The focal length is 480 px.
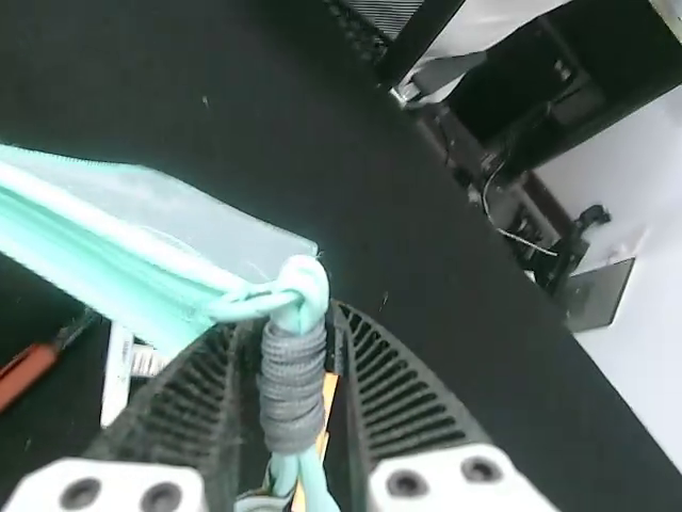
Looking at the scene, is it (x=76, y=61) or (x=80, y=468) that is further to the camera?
(x=76, y=61)

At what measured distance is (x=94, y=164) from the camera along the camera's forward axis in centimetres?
32.4

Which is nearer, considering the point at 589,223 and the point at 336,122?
the point at 336,122

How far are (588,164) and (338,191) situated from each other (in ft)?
4.53

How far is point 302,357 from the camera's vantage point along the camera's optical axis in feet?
0.39

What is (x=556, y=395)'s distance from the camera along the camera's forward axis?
450mm

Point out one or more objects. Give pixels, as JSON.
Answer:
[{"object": "pouch", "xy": [129, 257]}]

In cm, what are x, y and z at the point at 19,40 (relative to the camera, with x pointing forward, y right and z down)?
(34.1, -22.2, -14.7)

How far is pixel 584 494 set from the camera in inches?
16.54

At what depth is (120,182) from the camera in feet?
1.07

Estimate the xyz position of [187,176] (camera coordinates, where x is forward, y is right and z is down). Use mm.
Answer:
(359, -109, -53)

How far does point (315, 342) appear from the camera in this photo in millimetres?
120

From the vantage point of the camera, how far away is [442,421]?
91mm

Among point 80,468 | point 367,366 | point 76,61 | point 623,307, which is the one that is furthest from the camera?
point 623,307

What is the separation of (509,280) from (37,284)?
39.8 centimetres

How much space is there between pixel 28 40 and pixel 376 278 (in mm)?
313

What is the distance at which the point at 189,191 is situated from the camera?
1.156ft

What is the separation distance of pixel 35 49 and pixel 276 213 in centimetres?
20.5
